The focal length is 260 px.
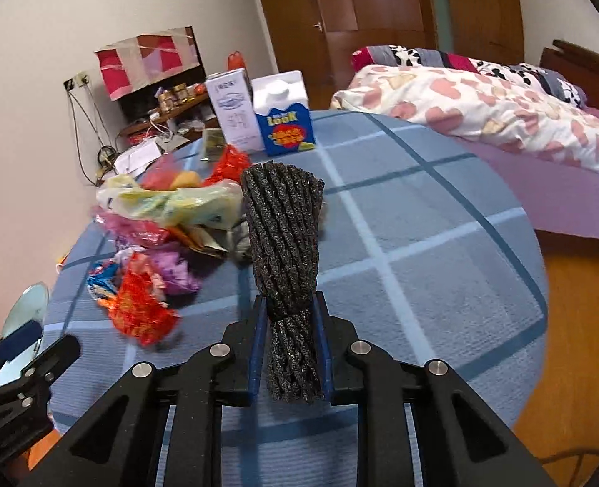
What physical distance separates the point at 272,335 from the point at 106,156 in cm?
164.0

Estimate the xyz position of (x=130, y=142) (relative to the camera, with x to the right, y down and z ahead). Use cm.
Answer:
(-105.5, -63.3, 127.0)

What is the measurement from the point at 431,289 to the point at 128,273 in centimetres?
21.9

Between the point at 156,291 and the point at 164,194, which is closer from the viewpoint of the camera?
the point at 156,291

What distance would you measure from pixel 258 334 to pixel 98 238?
0.332 meters

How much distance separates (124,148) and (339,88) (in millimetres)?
2747

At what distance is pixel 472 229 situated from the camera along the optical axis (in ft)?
0.594

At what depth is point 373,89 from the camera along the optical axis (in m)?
0.672

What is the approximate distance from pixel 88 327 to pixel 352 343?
0.247 m

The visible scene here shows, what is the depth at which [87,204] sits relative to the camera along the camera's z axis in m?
1.098

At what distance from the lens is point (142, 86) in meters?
1.134

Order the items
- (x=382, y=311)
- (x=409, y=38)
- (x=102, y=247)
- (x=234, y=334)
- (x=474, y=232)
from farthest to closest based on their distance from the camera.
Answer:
(x=409, y=38)
(x=102, y=247)
(x=474, y=232)
(x=382, y=311)
(x=234, y=334)

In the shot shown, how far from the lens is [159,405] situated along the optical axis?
0.199 ft

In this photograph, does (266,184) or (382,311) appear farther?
(382,311)

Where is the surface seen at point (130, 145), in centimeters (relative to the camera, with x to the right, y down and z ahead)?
(-105.6, -61.4, 128.2)

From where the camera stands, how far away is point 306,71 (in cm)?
319.9

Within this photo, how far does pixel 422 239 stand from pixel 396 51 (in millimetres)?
1577

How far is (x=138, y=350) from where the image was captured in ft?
0.536

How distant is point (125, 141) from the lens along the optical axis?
1.267 m

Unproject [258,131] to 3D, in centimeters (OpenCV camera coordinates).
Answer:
(-5.9, -16.3, 34.8)

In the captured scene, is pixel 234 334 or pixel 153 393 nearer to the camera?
pixel 153 393

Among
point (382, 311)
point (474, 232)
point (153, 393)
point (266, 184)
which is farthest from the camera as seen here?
point (474, 232)

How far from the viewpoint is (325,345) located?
0.086 meters
